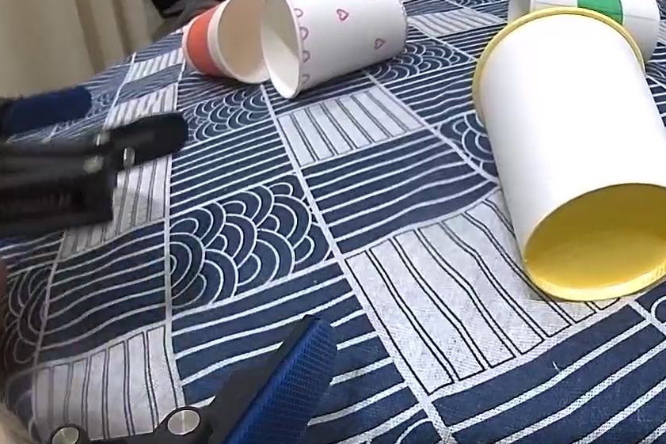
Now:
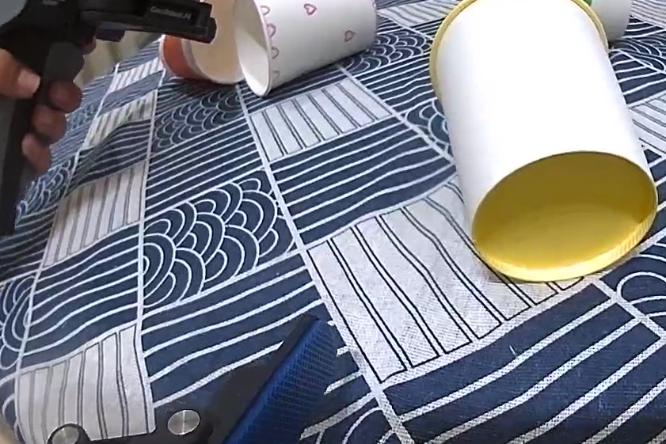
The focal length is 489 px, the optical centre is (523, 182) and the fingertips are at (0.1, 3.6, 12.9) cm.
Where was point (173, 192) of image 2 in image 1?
[199, 190]
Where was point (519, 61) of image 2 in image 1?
[570, 89]
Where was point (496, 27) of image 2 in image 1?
[545, 53]
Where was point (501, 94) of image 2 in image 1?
[553, 121]
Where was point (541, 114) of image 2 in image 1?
[593, 143]
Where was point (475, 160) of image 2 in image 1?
[526, 184]
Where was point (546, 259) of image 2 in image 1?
[587, 280]
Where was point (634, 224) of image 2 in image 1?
out of view
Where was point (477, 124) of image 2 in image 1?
[528, 149]
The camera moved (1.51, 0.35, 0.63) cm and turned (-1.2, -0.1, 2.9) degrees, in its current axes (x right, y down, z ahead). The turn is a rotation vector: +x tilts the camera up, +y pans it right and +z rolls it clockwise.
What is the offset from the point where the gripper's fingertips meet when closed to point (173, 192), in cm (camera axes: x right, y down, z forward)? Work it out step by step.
Same point in image 1: (199, 190)
Lens distortion: too large to triangulate
Depth by eye ≈ 20.5 cm
Right of the camera ≈ -18.1 cm
Down from the camera ≈ 0.5 cm
From the fingertips = (right, down, depth) - fingertips = (-18.1, 0.5, 20.5) - (0.1, 3.6, 12.9) = (-18.2, -3.1, 7.6) cm
If I closed now, would that point be between the fingertips? no
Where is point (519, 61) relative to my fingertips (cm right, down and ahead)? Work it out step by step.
Same point in image 1: (570, 89)
Lens distortion: small
Corrected for the turn = (570, 89) rotated by (1.2, 0.1, -2.9) degrees = (566, 76)
Disparity in x = 566 - 519 = 47 px
Pixels from centre = 566 - 523 = 43 px
Depth = (focal length × move right - pixels from centre × move ahead) / disparity = (489 × 1.51 - 43 × 0.63) / 47 = (738.39 - 27.09) / 47 = 711.3 / 47 = 15.1 cm
Right of the camera = (x - centre x) × depth / focal length = (519 - 523) × 15.1 / 489 = -0.1 cm
Down from the camera = (y - centre y) × depth / focal length = (61 - 182) × 15.1 / 489 = -3.7 cm
From the fingertips = (right, down, depth) - fingertips = (-0.1, -3.7, 15.1) - (0.1, 3.6, 12.9) = (-0.2, -7.3, 2.2) cm
If I closed now, would that point be between the fingertips? no
